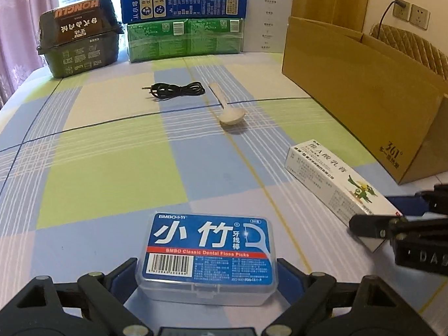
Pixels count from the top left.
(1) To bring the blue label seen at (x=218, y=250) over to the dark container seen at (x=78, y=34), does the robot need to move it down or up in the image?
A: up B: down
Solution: A
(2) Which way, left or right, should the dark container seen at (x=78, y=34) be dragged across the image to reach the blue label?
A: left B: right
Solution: B
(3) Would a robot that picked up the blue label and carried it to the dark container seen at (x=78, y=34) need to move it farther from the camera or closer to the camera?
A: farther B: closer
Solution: A
